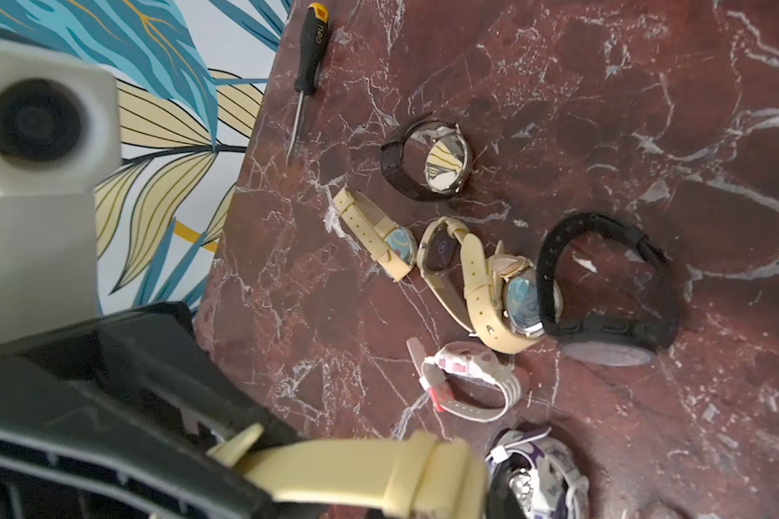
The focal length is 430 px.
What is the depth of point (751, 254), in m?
0.193
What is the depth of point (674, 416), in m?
0.202
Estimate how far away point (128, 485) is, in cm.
9.0
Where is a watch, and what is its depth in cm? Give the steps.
Position in the image: (385, 238)
Endpoints: (339, 192), (412, 265)
Size in the image = sqrt((412 - 339)**2 + (265 - 192)**2) = 103 px
Physical size ~ 7.3 cm
Distance from the camera = focal length * physical size / size in the image = 430 * 7.3 / 103 = 30.5 cm
